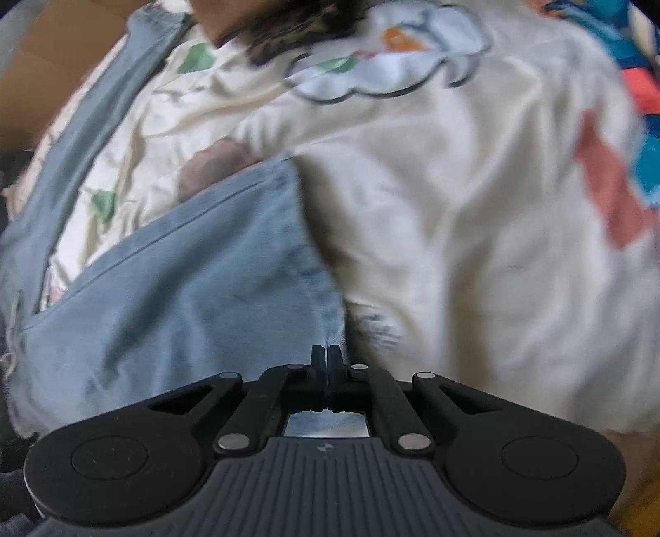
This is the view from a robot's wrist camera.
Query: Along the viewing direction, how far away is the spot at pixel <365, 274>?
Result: The distance from the camera to the spot at pixel <365, 274> is 191 mm.
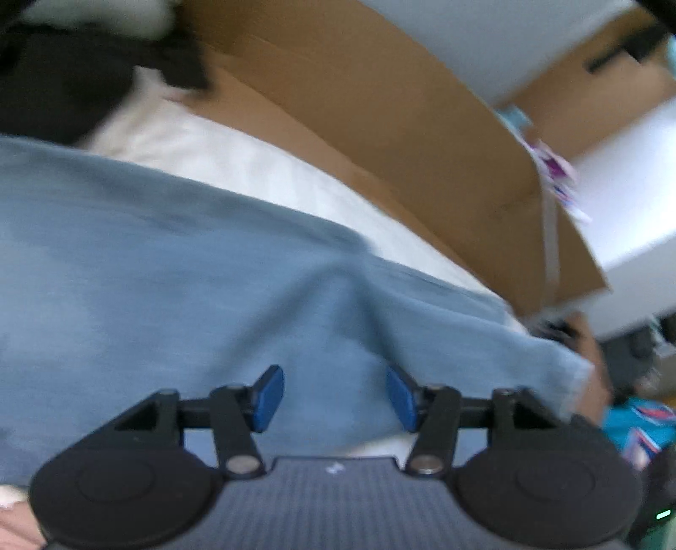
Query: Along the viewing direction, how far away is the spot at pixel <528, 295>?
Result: The distance from the camera to the spot at pixel <528, 295> is 549 mm.
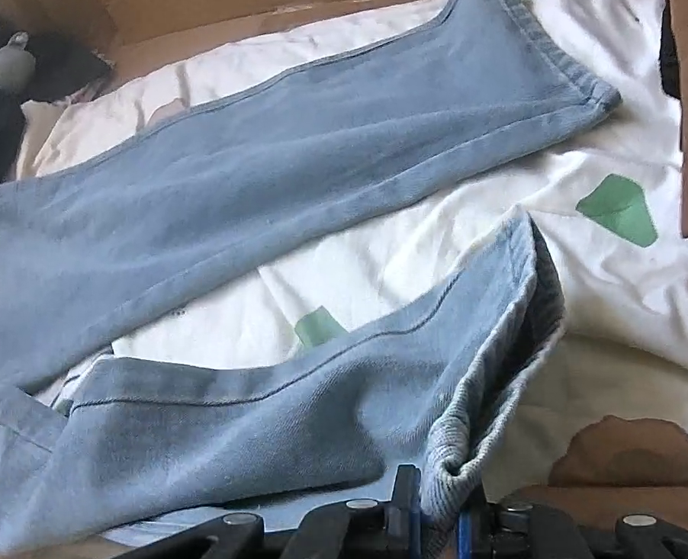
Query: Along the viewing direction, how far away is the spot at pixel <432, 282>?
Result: The distance from the camera to the spot at pixel <432, 282> is 349 mm.
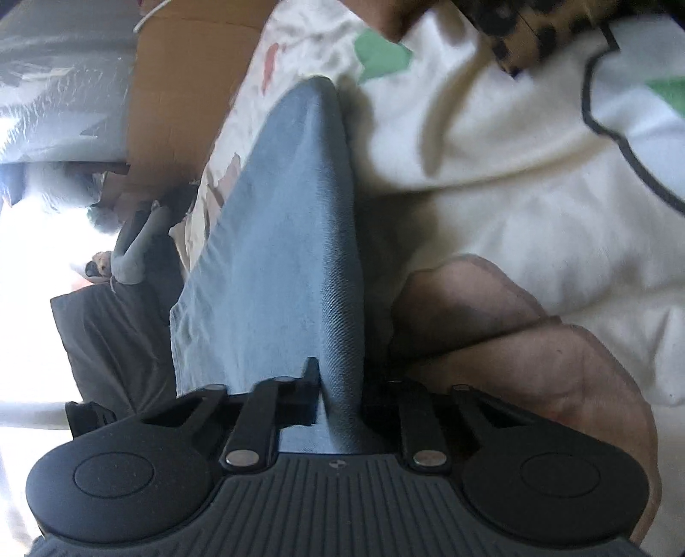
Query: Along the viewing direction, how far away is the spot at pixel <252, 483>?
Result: The distance from the camera to the spot at pixel <252, 483> is 49 mm.
